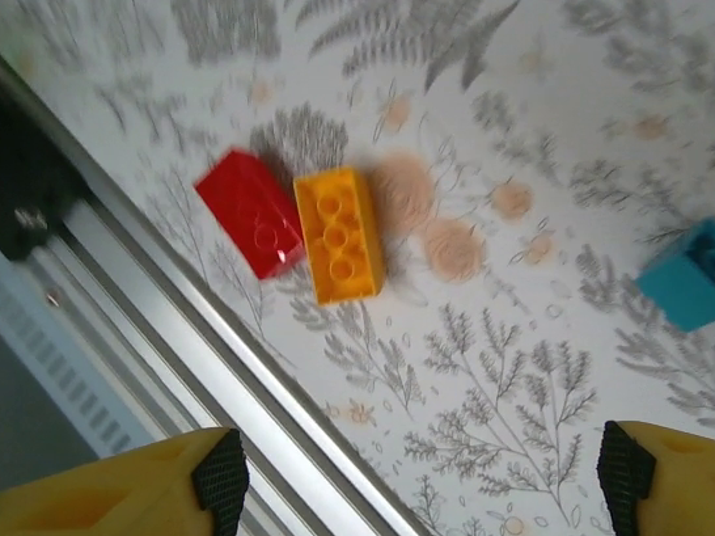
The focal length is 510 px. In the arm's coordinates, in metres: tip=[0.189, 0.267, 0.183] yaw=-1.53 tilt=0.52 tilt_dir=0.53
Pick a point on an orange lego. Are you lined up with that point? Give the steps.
Orange lego: pixel (341, 235)
Spot straight below the gripper: (506, 329)
Error right in the image: about -0.077 m
Error up in the image: about 0.048 m
Image right, in the arm's axes = (cos(yaw), sin(yaw)) = (cos(-1.53), sin(-1.53)) = (0.041, -0.999)
Image up, in the arm's axes = (-sin(yaw), cos(yaw)) = (0.999, 0.041)
Move = error right * image right + error up * image up = -0.077 * (0.041, -0.999) + 0.048 * (0.999, 0.041) = (0.045, 0.079) m
Goal = tip + move = (0.189, 0.267) + (0.045, 0.079) = (0.234, 0.346) m
Length of the move = sqrt(0.045^2 + 0.079^2) = 0.091 m
Lined up (within 0.02 m)? 0.091 >= 0.02, so no
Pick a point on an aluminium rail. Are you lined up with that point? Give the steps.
Aluminium rail: pixel (191, 334)
Spot straight below the gripper: (506, 329)
Error right in the image: about -0.181 m
Error up in the image: about -0.006 m
Image right, in the arm's axes = (cos(yaw), sin(yaw)) = (cos(-1.53), sin(-1.53)) = (0.041, -0.999)
Image up, in the arm's axes = (-sin(yaw), cos(yaw)) = (0.999, 0.041)
Move = error right * image right + error up * image up = -0.181 * (0.041, -0.999) + (-0.006) * (0.999, 0.041) = (-0.013, 0.181) m
Goal = tip + move = (0.189, 0.267) + (-0.013, 0.181) = (0.176, 0.448) m
Length of the move = sqrt((-0.013)^2 + 0.181^2) = 0.181 m
Lined up (within 0.02 m)? 0.181 >= 0.02, so no
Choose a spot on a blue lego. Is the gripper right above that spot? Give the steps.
Blue lego: pixel (699, 274)
Spot straight below the gripper: (506, 329)
Error right in the image: about 0.079 m
Error up in the image: about 0.027 m
Image right, in the arm's axes = (cos(yaw), sin(yaw)) = (cos(-1.53), sin(-1.53)) = (0.041, -0.999)
Image up, in the arm's axes = (-sin(yaw), cos(yaw)) = (0.999, 0.041)
Move = error right * image right + error up * image up = 0.079 * (0.041, -0.999) + 0.027 * (0.999, 0.041) = (0.030, -0.078) m
Goal = tip + move = (0.189, 0.267) + (0.030, -0.078) = (0.219, 0.189) m
Length of the move = sqrt(0.030^2 + (-0.078)^2) = 0.084 m
Lined up (within 0.02 m)? 0.084 >= 0.02, so no
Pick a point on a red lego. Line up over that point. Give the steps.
Red lego: pixel (252, 211)
Spot straight below the gripper: (506, 329)
Error right in the image: about -0.124 m
Error up in the image: about 0.061 m
Image right, in the arm's axes = (cos(yaw), sin(yaw)) = (cos(-1.53), sin(-1.53)) = (0.041, -0.999)
Image up, in the arm's axes = (-sin(yaw), cos(yaw)) = (0.999, 0.041)
Move = error right * image right + error up * image up = -0.124 * (0.041, -0.999) + 0.061 * (0.999, 0.041) = (0.056, 0.126) m
Goal = tip + move = (0.189, 0.267) + (0.056, 0.126) = (0.245, 0.393) m
Length of the move = sqrt(0.056^2 + 0.126^2) = 0.138 m
Lined up before the move (within 0.02 m)? 0.138 >= 0.02, so no
